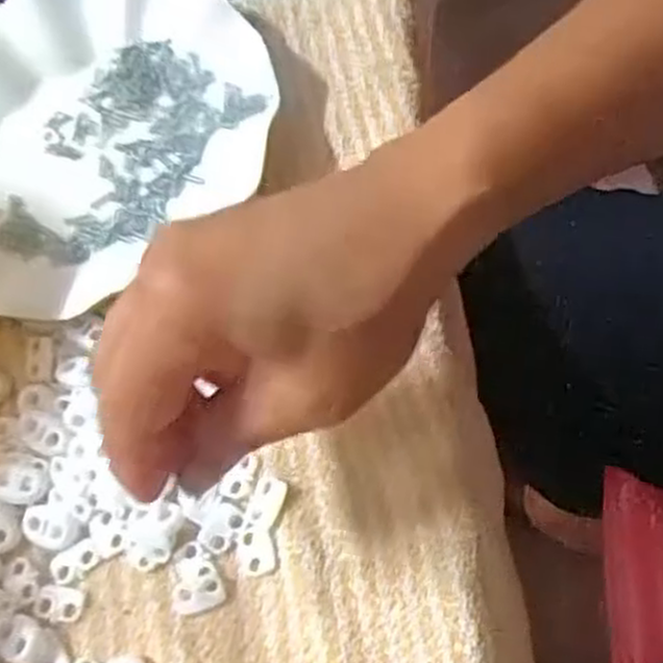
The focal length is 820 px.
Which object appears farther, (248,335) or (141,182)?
(141,182)

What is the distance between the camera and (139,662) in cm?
30.9

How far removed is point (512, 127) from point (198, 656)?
0.711 feet

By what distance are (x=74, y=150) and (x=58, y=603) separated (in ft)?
0.69

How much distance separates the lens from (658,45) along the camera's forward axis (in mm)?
240

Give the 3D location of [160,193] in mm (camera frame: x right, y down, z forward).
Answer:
(-75, -63, 390)

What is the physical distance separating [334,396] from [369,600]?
113 millimetres

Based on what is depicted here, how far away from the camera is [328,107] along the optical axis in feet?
1.29

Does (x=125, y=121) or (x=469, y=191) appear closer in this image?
(x=469, y=191)

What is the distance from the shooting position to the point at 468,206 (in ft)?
0.72

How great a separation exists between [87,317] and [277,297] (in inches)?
6.74

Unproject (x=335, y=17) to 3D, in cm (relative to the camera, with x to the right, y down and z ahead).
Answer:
(0.4, -15.7, 41.5)

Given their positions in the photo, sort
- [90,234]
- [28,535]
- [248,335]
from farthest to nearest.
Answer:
[90,234] → [28,535] → [248,335]

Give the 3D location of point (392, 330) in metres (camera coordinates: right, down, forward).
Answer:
(0.017, 0.000, 0.222)

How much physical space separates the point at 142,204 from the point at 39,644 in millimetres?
187

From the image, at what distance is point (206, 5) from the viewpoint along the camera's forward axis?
16.15 inches

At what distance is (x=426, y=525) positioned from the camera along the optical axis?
0.30m

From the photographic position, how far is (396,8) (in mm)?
411

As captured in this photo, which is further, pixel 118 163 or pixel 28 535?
pixel 118 163

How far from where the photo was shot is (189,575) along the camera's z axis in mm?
316

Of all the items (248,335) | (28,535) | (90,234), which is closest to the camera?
(248,335)

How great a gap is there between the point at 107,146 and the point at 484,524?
252mm

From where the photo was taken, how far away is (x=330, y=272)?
0.21 m
